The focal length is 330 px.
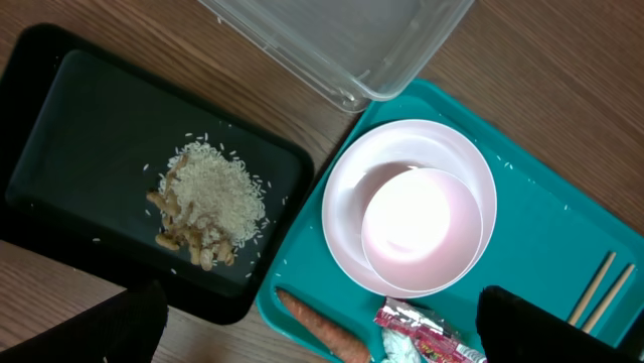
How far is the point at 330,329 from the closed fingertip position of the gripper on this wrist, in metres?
0.276

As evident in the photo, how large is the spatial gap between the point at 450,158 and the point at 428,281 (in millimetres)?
130

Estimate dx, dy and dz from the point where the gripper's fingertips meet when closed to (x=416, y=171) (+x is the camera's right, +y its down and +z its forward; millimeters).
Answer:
(91, -44, 221)

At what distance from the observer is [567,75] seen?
36.6 centimetres

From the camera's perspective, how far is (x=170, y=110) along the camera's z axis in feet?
1.046

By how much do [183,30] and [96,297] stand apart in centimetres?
28.5

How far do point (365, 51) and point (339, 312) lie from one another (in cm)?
28.1

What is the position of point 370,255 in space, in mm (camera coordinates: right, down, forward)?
(47, 73, 326)

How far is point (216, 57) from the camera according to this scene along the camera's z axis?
322mm

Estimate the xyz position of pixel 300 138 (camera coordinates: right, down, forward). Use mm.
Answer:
(-24, -45, 340)

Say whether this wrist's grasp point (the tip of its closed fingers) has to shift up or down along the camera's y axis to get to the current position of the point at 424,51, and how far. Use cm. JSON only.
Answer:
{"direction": "up", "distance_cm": 12.9}

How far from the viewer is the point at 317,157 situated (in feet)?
1.128

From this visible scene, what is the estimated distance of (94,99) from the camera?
0.310 m

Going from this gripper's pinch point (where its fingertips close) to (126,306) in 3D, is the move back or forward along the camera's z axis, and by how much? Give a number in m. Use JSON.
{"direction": "back", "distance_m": 0.018}

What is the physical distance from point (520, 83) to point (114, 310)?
41.6 centimetres

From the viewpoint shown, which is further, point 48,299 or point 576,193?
point 576,193

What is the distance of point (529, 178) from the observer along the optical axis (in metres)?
0.371

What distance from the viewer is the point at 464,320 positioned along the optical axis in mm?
382

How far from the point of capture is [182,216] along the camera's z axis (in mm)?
314

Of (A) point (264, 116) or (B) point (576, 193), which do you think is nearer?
(A) point (264, 116)

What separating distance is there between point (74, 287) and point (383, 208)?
1.075 ft

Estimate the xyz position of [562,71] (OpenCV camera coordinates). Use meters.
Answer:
(0.270, -0.125, 0.364)

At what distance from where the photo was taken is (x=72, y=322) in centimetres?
6.7

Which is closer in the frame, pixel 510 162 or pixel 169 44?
pixel 169 44

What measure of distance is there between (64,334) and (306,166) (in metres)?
0.280
